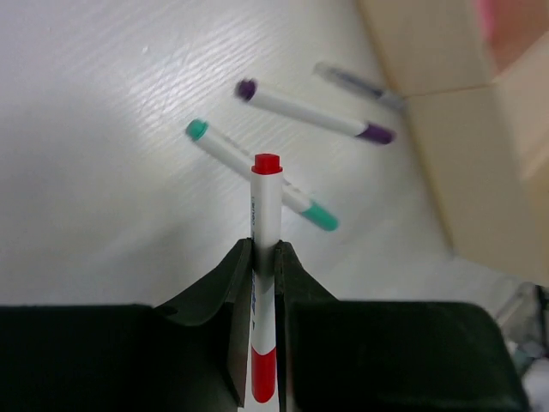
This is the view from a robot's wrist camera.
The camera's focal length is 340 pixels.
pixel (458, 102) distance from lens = 21.3 centimeters
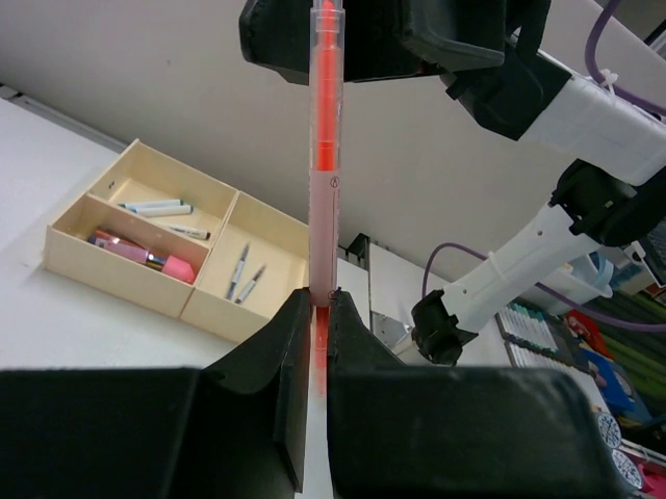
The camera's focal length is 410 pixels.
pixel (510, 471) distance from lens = 2.9 centimeters
